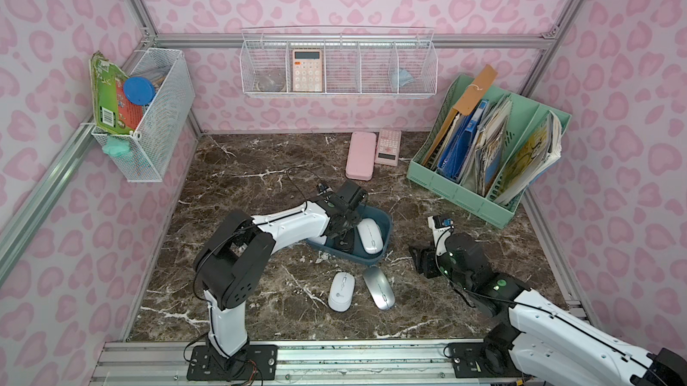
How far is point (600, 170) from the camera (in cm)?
84.4
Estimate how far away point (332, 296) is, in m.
0.825
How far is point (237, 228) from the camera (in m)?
0.509
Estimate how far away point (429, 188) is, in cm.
104.9
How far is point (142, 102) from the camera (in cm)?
76.2
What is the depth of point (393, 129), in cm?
125.5
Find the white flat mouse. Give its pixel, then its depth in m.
(340, 295), 0.824 m
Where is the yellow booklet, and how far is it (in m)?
(542, 143), 0.876 m
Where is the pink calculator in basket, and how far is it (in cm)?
(307, 65), 96.0 cm
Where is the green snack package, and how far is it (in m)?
(113, 113), 0.708 m
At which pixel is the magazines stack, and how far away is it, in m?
(491, 129), 0.885 m
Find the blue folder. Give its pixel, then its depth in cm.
(454, 155), 99.9 cm
